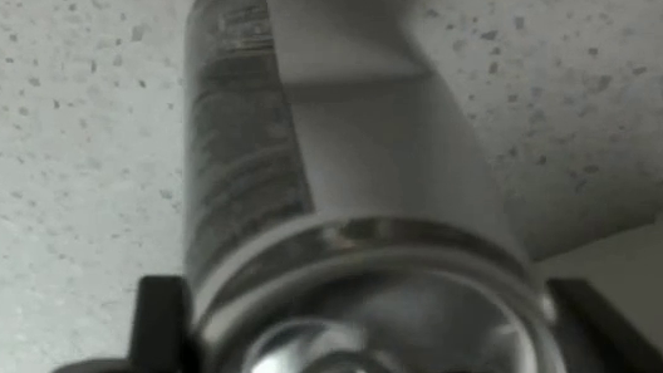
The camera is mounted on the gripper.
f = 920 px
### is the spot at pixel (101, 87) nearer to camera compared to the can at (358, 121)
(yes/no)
no

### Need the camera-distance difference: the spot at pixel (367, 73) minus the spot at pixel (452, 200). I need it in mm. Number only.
38

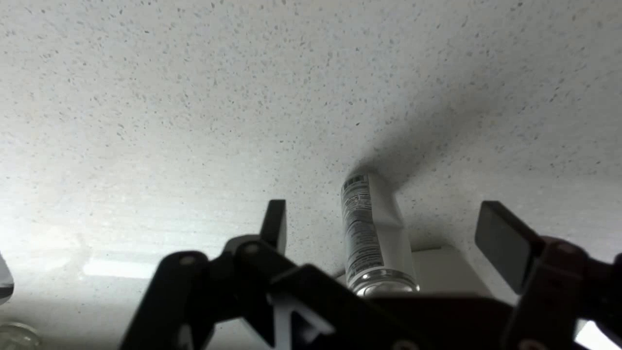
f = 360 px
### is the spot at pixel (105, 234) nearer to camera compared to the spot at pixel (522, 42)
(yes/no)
no

